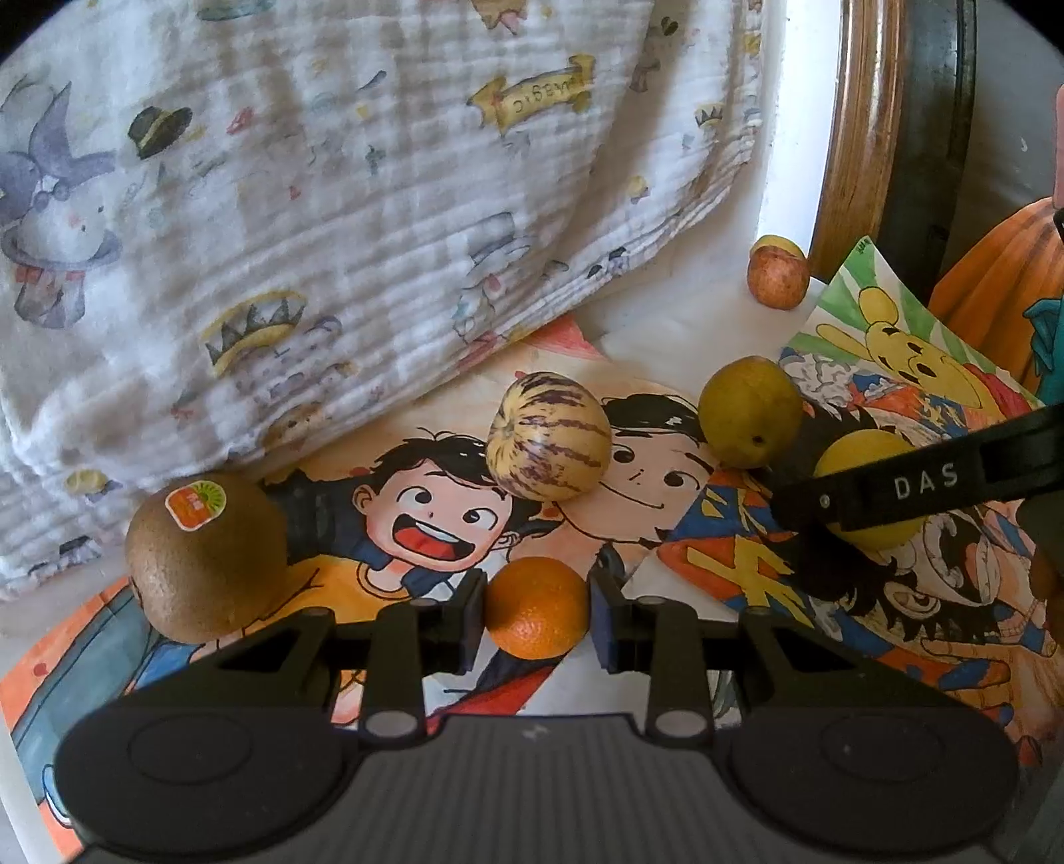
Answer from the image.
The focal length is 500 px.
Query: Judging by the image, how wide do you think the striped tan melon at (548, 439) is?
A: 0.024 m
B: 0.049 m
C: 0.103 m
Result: B
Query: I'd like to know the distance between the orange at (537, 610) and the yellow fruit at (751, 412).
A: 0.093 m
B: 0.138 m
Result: B
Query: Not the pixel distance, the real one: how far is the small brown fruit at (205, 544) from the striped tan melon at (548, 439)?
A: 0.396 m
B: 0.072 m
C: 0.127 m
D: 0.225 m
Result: C
